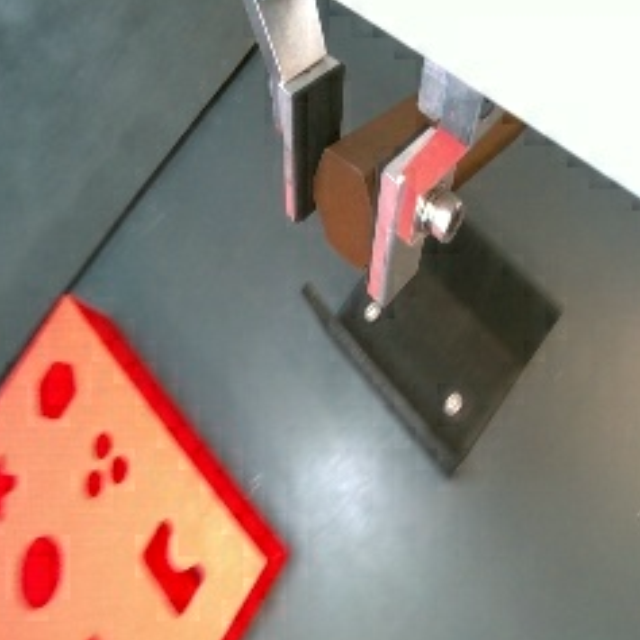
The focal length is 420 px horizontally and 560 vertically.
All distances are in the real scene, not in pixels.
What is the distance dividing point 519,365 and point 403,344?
0.259 feet

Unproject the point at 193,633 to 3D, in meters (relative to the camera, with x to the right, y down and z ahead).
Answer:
(-0.078, 0.144, 0.256)

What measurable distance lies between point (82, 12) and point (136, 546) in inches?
12.76

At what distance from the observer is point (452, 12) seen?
7.3cm

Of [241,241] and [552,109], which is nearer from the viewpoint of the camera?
[552,109]

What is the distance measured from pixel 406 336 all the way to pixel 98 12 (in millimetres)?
326

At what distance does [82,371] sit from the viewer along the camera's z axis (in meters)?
0.317

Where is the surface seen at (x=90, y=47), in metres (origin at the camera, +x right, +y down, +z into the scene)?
(-0.196, -0.175, 0.359)

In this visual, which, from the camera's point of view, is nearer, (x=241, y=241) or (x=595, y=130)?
(x=595, y=130)

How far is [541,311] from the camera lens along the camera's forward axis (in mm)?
265

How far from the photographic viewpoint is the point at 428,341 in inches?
11.97

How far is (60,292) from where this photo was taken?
1.291 ft

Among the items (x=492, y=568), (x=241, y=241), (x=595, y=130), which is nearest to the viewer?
(x=595, y=130)

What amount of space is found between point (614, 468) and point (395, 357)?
0.148 metres

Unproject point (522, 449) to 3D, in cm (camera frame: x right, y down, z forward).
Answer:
(13.5, 6.5, 28.0)

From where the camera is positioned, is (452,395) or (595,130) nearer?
(595,130)

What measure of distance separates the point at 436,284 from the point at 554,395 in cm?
9.7

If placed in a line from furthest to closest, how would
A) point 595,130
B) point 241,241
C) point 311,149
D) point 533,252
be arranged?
point 241,241
point 533,252
point 311,149
point 595,130

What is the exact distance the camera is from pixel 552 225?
12.14 inches

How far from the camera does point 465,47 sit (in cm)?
7.3

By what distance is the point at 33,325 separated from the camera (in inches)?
15.42

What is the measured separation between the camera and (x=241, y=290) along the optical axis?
0.358 m

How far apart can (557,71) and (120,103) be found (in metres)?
0.396
